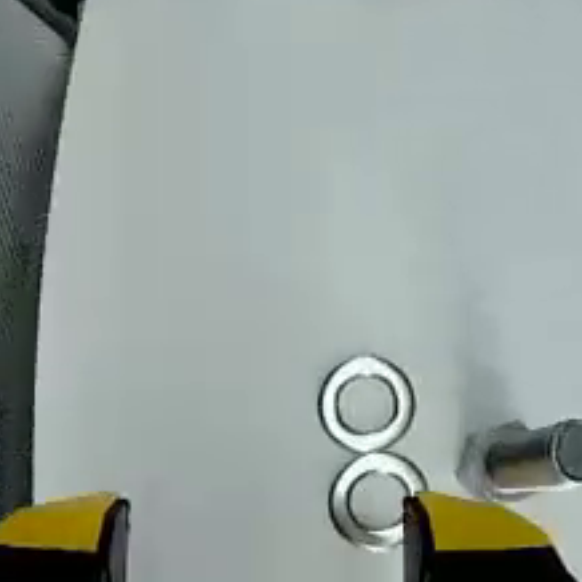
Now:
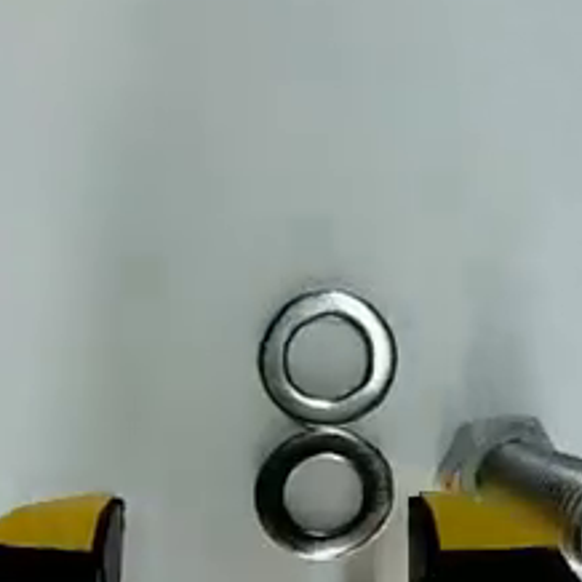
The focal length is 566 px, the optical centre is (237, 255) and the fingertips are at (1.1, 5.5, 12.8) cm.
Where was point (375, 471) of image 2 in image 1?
[413, 478]
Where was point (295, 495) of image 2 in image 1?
[357, 503]
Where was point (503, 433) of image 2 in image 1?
[497, 433]
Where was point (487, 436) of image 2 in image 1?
[487, 439]
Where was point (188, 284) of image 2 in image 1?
[255, 365]
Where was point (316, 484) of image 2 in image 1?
[372, 493]
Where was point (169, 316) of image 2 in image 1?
[244, 390]
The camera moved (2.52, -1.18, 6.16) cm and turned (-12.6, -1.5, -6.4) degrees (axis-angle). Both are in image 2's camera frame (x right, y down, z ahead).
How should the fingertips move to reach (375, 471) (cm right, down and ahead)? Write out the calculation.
In image 1: (413, 478)
Lens distortion: too large to triangulate
Estimated depth ~ 13.9 cm
Right of the camera ~ 3.6 cm
Down from the camera ~ 5.7 cm
Offset = (right, down, depth) - fingertips = (3.6, 5.7, 13.9) - (1.1, 5.5, 12.8) = (2.5, 0.2, 1.1) cm
Between the fingers? maybe
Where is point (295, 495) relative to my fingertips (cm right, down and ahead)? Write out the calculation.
In image 1: (357, 503)
Lens distortion: too large to triangulate
Estimated depth ~ 14.2 cm
Right of the camera ~ 1.5 cm
Down from the camera ~ 6.5 cm
Offset = (right, down, depth) - fingertips = (1.5, 6.5, 14.2) - (1.1, 5.5, 12.8) = (0.4, 1.0, 1.4) cm
Between the fingers? maybe
